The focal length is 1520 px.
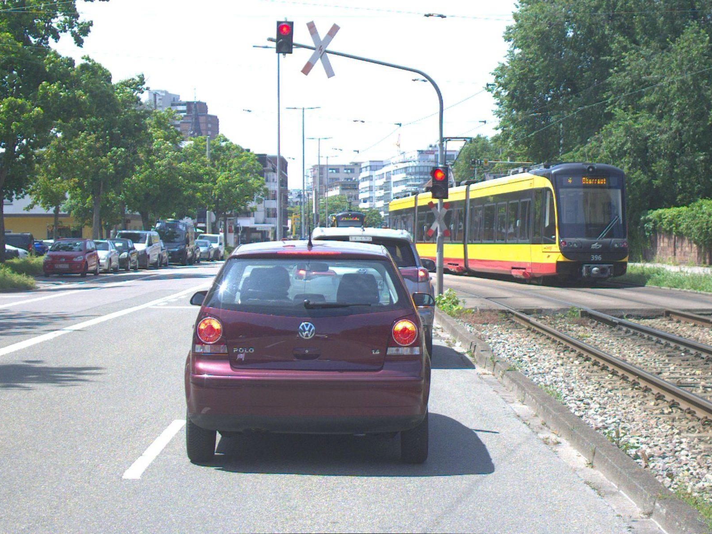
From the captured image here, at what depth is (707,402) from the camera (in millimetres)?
13267

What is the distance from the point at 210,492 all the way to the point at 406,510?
127 cm

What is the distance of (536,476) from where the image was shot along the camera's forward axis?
9.81m

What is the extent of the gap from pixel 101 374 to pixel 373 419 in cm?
736

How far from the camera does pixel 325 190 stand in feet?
241

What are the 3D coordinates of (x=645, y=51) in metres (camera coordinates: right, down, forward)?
(14.11, -10.41, 74.22)

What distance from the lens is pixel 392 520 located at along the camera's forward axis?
8.30m

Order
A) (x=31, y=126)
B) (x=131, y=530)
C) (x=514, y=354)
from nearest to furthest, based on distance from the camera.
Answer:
(x=131, y=530) < (x=514, y=354) < (x=31, y=126)

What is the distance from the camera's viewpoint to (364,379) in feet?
31.2

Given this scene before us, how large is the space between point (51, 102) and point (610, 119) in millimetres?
32543

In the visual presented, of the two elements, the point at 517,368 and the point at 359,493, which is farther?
the point at 517,368

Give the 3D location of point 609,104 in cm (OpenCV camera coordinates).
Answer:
(1276, -810, 7667)

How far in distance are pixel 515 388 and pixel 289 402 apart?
6719mm

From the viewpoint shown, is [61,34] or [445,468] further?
[61,34]

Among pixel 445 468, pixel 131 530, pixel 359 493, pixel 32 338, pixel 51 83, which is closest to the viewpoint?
pixel 131 530

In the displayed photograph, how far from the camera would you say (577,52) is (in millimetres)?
77156

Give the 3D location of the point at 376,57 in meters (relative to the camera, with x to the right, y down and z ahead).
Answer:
(0.46, -4.80, 35.05)

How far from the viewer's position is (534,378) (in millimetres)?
15659

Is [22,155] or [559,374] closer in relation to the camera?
[559,374]

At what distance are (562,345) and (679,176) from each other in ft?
171

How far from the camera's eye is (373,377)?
31.4 ft

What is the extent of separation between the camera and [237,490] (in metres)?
9.09

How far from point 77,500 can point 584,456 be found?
13.0 ft
